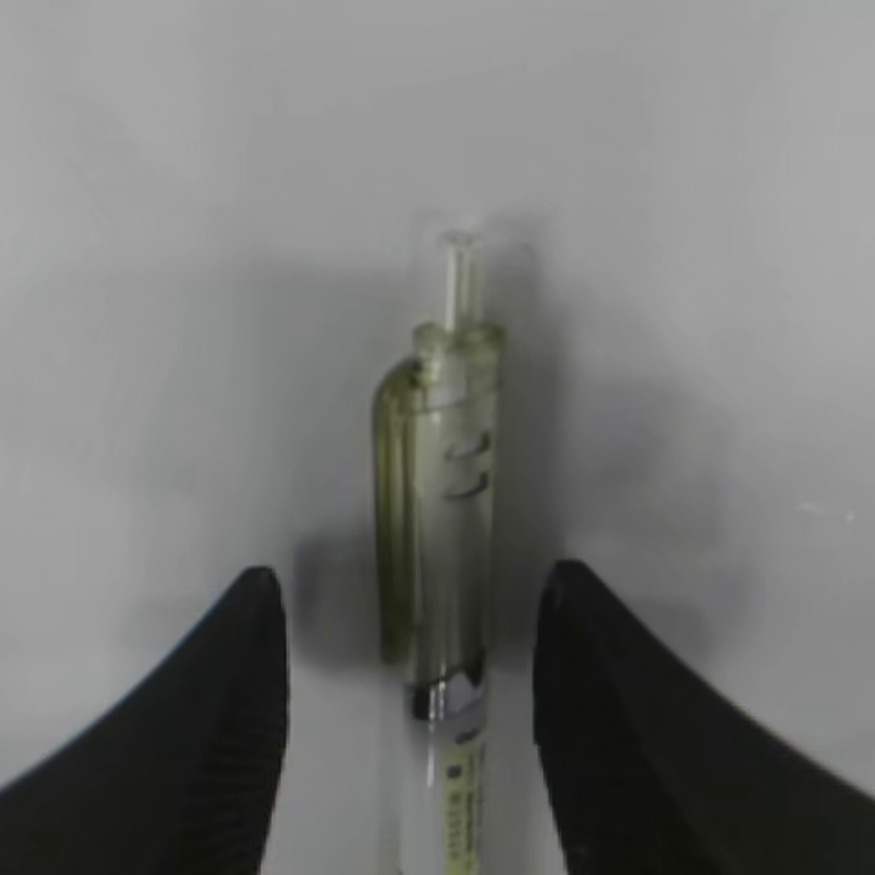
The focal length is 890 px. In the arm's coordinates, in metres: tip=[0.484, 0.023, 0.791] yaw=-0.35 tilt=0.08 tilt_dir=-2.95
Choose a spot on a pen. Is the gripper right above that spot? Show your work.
Pen: pixel (440, 545)
Going straight down, the gripper lands at: (404, 590)
Error right in the image ≈ 0.005 m
Error up in the image ≈ 0.012 m
Image right, in the arm's axes = (cos(yaw), sin(yaw)) = (cos(-0.35), sin(-0.35)) = (0.939, -0.343)
Image up, in the arm's axes = (-sin(yaw), cos(yaw)) = (0.343, 0.939)
Move = error right × image right + error up × image up = 0.005 × (0.939, -0.343) + 0.012 × (0.343, 0.939) = (0.009, 0.010) m
Target = tip + move = (0.484, 0.023) + (0.009, 0.010) = (0.493, 0.033) m
Length of the move = √(0.009² + 0.010²) = 0.013 m
Lined up (within 0.02 m)? 0.013 < 0.02, so yes
